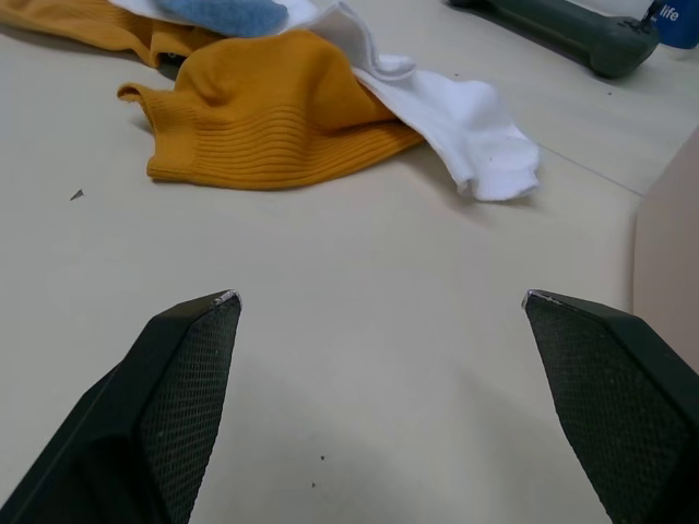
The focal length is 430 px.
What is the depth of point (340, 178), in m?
0.21
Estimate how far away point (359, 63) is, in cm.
23.2
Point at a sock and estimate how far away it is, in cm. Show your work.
Pixel: (285, 119)
Opposite edges: (153, 156), (355, 80)
Span in pixels = sqrt((355 - 153)^2 + (156 - 80)^2) = 216 px
Actual span ≈ 10.6 cm
Distance from the camera = focal length * actual span / span in pixels = 430 * 10.6 / 216 = 21.1 cm
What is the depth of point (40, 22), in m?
0.25
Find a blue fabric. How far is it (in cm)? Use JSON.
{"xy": [226, 16], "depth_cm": 23.4}
